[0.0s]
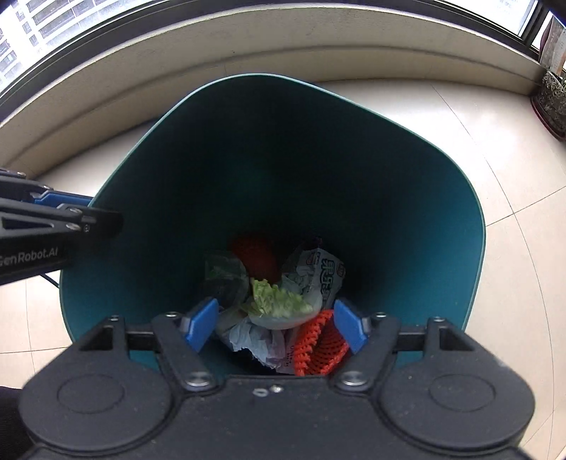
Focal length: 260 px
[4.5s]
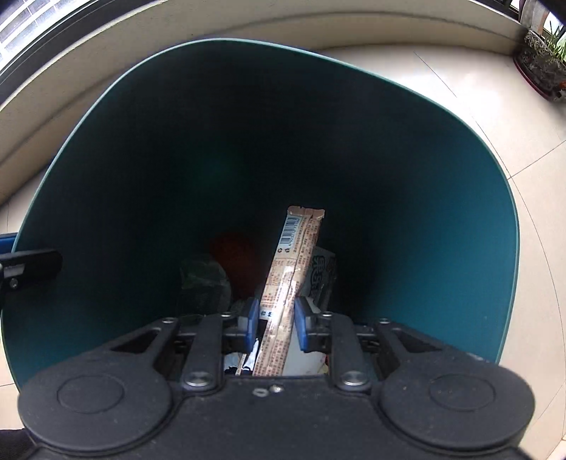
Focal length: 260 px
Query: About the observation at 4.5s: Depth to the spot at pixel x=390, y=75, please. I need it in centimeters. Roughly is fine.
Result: approximately 49 centimetres
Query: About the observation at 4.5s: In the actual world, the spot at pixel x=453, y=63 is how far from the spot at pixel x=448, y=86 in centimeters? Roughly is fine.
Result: approximately 19 centimetres
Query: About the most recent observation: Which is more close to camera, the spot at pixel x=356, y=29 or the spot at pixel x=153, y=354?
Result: the spot at pixel x=153, y=354
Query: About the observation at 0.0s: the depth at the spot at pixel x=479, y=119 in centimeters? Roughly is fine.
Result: approximately 59 centimetres
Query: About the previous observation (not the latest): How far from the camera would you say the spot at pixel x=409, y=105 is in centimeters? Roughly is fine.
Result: approximately 57 centimetres
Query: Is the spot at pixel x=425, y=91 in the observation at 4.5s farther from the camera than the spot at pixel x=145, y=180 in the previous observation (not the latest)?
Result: yes
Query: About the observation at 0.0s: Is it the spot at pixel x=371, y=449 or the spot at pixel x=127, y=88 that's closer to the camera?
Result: the spot at pixel x=371, y=449
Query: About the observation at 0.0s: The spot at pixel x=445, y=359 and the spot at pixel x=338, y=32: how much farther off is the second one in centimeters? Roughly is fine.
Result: approximately 41 centimetres
